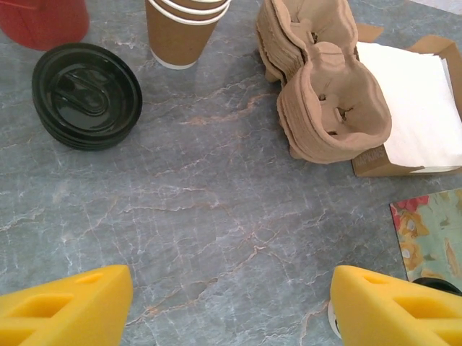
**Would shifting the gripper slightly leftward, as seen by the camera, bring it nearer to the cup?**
Yes.

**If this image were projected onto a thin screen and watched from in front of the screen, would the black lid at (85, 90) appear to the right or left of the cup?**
Left.

